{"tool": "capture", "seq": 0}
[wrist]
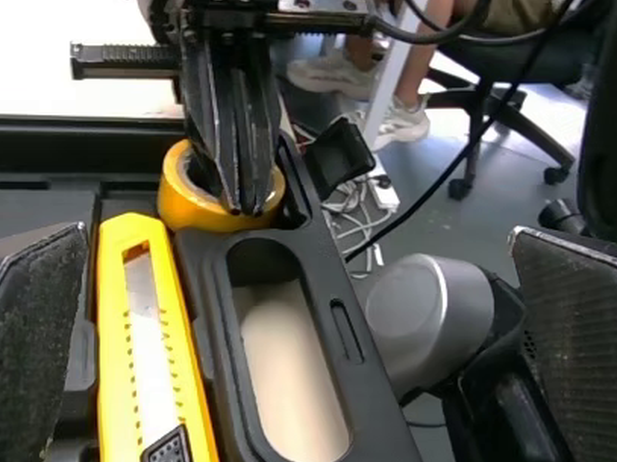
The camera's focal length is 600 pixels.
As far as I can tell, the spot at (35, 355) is 7 cm from the camera.
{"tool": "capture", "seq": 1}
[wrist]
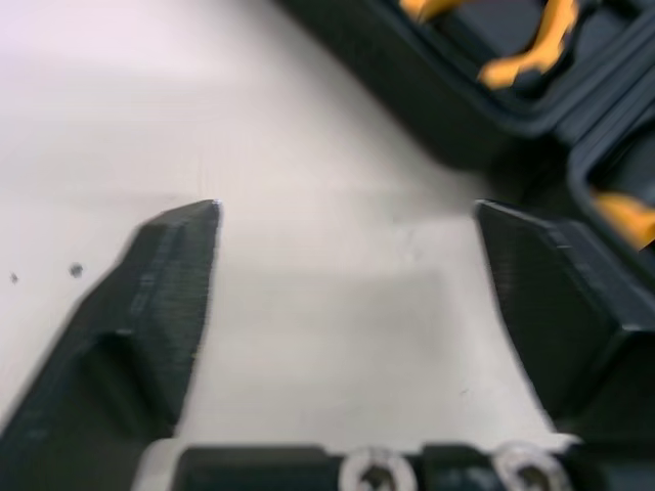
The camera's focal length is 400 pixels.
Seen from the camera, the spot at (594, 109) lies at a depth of 11 cm.
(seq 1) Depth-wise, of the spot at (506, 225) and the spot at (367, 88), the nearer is the spot at (506, 225).
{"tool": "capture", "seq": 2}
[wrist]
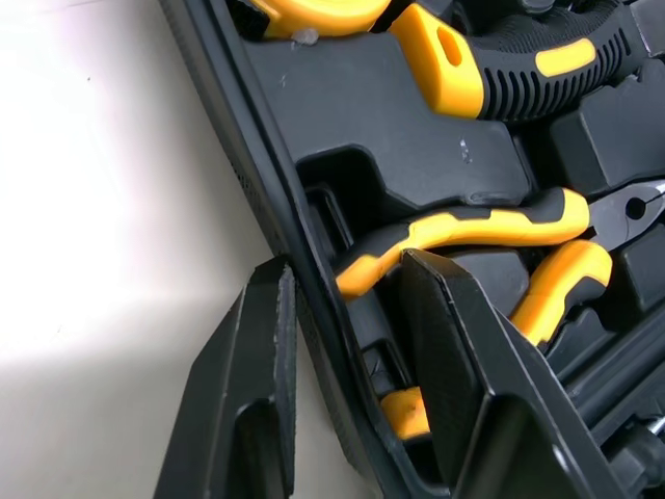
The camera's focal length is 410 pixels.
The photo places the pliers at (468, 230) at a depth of 11 cm.
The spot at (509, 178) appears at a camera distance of 12 cm.
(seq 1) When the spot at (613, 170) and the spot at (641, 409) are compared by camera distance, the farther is the spot at (613, 170).
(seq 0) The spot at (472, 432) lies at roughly 34 cm from the camera.
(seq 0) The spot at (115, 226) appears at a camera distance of 21 cm.
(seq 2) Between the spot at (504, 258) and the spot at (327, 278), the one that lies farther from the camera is the spot at (504, 258).
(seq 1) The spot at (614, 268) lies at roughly 6 cm from the camera.
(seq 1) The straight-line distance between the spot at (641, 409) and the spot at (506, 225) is 4 cm.
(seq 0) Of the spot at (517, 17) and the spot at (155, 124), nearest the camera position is the spot at (155, 124).
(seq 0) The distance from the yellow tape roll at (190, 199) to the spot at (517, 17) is 111 cm.
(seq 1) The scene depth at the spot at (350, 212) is 12 cm.
